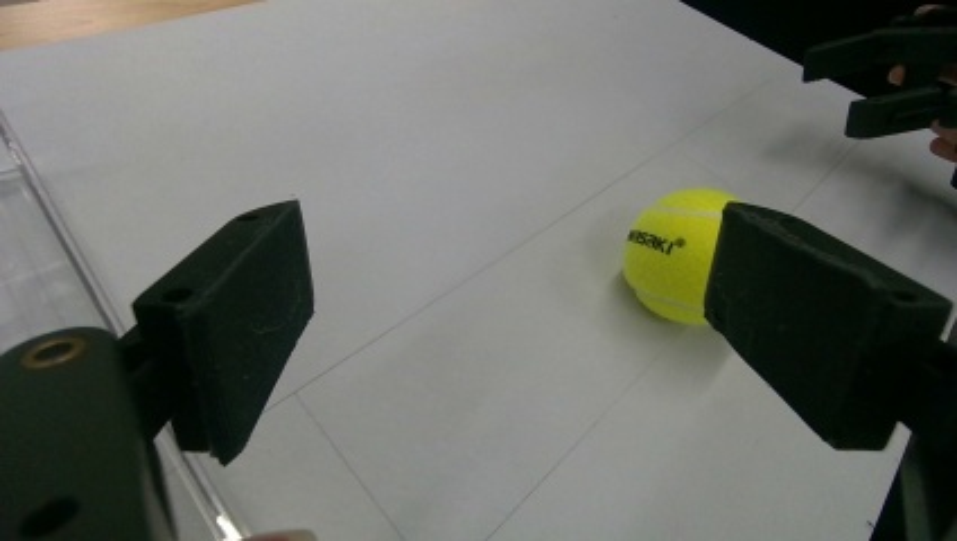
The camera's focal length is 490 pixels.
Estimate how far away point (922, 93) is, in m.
0.277
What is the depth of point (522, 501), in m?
0.190
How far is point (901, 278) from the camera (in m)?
0.068
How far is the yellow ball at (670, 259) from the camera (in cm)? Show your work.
True size ~ 6.0 cm
Edges: (658, 313), (687, 190)
Size in the image = sqrt((687 - 658)**2 + (313 - 190)**2) = 126 px
Distance from the camera = focal length * true size / size in the image = 490 * 6.0 / 126 = 23.3 cm
